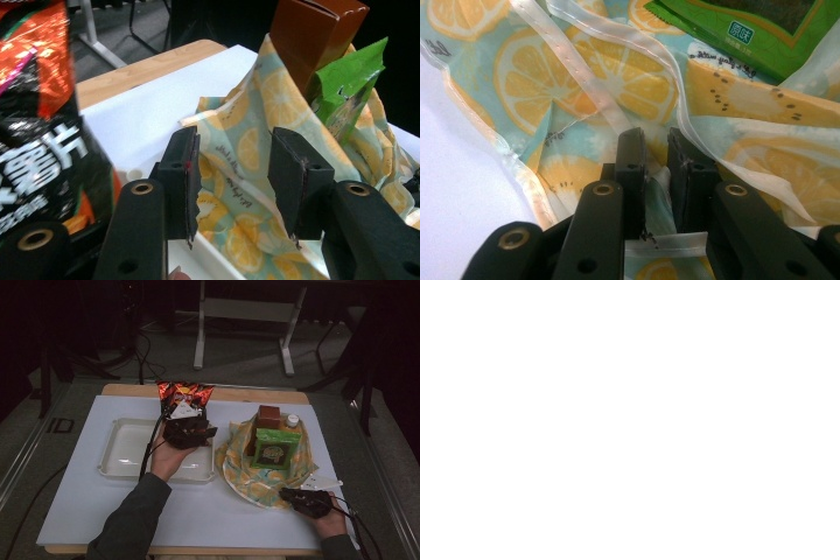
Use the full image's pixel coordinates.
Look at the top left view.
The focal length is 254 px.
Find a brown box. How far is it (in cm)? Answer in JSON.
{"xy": [315, 28], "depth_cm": 17.3}
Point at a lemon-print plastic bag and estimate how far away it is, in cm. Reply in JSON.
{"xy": [244, 145], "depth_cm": 21.4}
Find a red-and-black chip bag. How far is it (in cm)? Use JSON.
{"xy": [15, 117], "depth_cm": 12.7}
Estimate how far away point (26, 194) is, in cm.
12.3
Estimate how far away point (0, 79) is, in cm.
12.5
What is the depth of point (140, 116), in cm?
34.5
